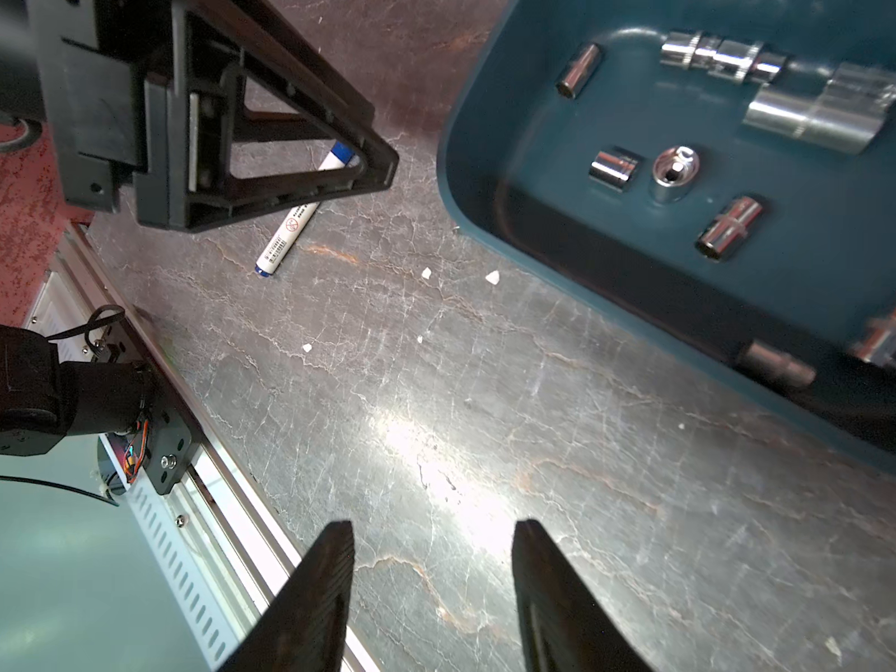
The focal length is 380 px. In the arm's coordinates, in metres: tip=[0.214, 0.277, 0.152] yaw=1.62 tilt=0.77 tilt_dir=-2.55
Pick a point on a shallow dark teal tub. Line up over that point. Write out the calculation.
Shallow dark teal tub: at (861, 236)
Where the gripper would land: (538, 466)
Offset right in the picture ≈ 0.147 m
Offset up in the picture ≈ 0.103 m
Picture right, in the arm's axes = (cos(yaw), sin(yaw)) = (cos(1.62), sin(1.62)) = (-0.049, 0.999)
Picture up, in the arm's axes = (-sin(yaw), cos(yaw)) = (-0.999, -0.049)
Move = offset right × picture right + offset up × picture up = 0.147 × (-0.049, 0.999) + 0.103 × (-0.999, -0.049) = (-0.110, 0.142) m
New position = tip + move = (0.214, 0.277) + (-0.110, 0.142) = (0.104, 0.419) m
Distance to move = √((-0.110)² + 0.142²) = 0.180 m
Lined up before moving (within 0.02 m)? 0.180 ≥ 0.02, so no
